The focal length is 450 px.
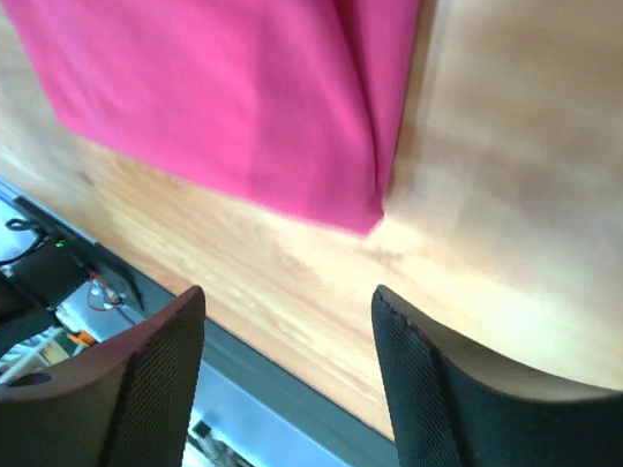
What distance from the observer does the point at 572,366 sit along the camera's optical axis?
0.563 feet

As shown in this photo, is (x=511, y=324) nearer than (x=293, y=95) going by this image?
No

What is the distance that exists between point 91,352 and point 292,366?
279 mm

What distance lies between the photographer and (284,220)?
0.22 meters

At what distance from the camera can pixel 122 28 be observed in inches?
6.32

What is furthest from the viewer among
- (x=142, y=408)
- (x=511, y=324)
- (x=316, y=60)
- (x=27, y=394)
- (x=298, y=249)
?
(x=298, y=249)

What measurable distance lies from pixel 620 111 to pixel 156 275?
37.7 centimetres

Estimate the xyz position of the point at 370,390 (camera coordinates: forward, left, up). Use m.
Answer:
(0.296, -0.039, -0.104)

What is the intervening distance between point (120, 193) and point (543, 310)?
281 millimetres

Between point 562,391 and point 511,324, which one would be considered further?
point 511,324

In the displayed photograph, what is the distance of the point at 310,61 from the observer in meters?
0.12

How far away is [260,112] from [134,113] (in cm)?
7.2

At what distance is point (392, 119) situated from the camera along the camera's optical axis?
13.1 cm

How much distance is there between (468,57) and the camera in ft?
0.38

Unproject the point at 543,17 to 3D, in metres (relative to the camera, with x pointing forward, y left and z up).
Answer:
(0.102, -0.052, 0.048)

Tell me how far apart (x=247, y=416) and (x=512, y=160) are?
520 millimetres

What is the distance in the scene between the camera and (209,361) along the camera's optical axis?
0.49m

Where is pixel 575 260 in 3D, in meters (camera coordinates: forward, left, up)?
(0.140, -0.081, -0.008)

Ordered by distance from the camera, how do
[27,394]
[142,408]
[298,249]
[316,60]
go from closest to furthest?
[27,394]
[142,408]
[316,60]
[298,249]

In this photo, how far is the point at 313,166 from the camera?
0.15 meters

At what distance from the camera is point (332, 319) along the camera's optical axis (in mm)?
261

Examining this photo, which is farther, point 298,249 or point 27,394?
point 298,249

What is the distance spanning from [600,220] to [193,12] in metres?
0.13
